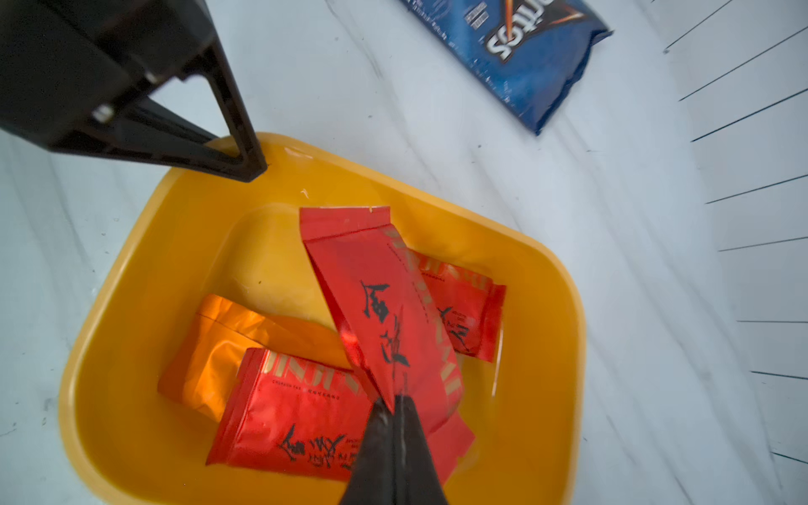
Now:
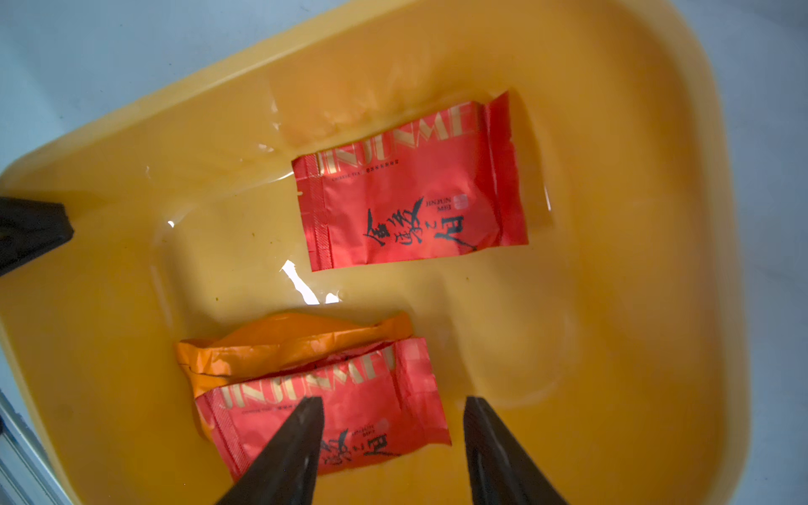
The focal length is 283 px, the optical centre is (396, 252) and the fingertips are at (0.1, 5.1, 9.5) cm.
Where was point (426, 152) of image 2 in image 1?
[461, 286]
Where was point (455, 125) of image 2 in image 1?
[481, 284]
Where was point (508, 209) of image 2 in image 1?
[488, 339]
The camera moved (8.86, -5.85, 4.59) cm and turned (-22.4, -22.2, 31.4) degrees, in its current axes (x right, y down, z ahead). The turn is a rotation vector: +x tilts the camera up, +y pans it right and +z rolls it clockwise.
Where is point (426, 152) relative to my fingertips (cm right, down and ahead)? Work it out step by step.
In image 1: (461, 286)
Lens distortion: small
Without the rotation = (461, 286) rotated by (22.4, 22.2, -31.4) degrees = (576, 87)
Shift in x = 576 - 426 = 150 px
Pixels from centre = 576 - 396 = 180 px
Depth = (focal length * move right - pixels from centre * move ahead) / shift = (283 * 8.86 - 180 * 4.59) / 150 = (2507.38 - 826.2) / 150 = 1681.18 / 150 = 11.2 cm
Right of the camera: about 1.2 cm
Down from the camera: about -3.7 cm
Offset = (right, down, depth) - fingertips = (1.2, -3.7, 11.2) - (0.1, 5.1, 9.5) = (1.1, -8.8, 1.7) cm
Would closing now pinch that exact spot? no
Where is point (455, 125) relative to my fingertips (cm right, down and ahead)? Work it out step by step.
In image 1: (481, 284)
Lens distortion: small
Without the rotation = (481, 284) rotated by (22.4, 22.2, -31.4) degrees = (603, 66)
Shift in x = 603 - 455 = 148 px
Pixels from centre = 603 - 396 = 207 px
Depth = (focal length * move right - pixels from centre * move ahead) / shift = (283 * 8.86 - 207 * 4.59) / 148 = (2507.38 - 950.13) / 148 = 1557.25 / 148 = 10.5 cm
Right of the camera: about 2.2 cm
Down from the camera: about -4.4 cm
Offset = (right, down, depth) - fingertips = (2.2, -4.4, 10.5) - (0.1, 5.1, 9.5) = (2.1, -9.5, 1.0) cm
Would closing now pinch that exact spot? no
